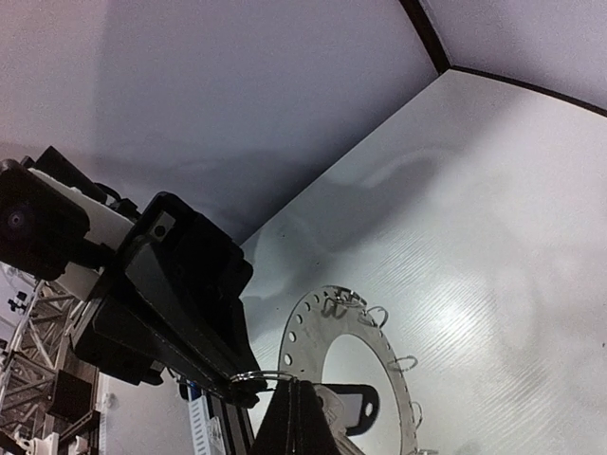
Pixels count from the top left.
1. what depth is point (289, 427) at
Estimated at 67 mm.
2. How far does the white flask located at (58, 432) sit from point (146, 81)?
The camera can't see the white flask from here.
3. Give me the depth of the thin black edge strip located at (531, 85).
459 mm from the camera.
